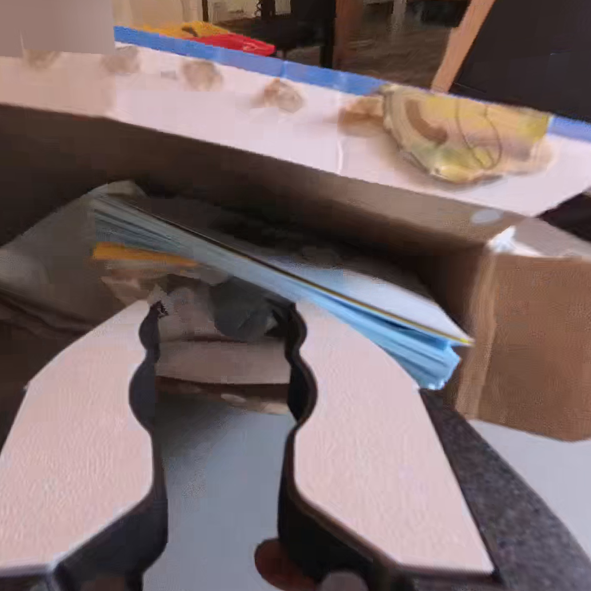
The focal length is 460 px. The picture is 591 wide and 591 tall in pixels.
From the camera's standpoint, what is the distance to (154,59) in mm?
104

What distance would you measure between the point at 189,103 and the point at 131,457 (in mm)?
76

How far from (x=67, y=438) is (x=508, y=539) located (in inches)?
2.80

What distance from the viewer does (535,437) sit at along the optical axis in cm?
36.9

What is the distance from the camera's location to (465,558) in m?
0.07

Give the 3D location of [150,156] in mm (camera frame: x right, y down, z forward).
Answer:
(-49, -45, 149)

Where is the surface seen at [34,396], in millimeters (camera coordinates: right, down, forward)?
(-52, 20, 82)

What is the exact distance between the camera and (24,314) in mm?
199

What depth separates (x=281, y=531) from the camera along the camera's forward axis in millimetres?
74

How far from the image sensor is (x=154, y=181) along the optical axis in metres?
0.17

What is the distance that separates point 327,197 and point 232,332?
4.9cm

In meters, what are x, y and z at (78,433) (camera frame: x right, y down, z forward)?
(-0.039, 0.025, 0.075)

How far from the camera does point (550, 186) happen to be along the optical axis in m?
0.11

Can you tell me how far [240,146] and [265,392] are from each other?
0.312ft

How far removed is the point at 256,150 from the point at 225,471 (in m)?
0.27

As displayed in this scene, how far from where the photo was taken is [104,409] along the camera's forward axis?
0.268 ft

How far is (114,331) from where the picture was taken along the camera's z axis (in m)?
0.10
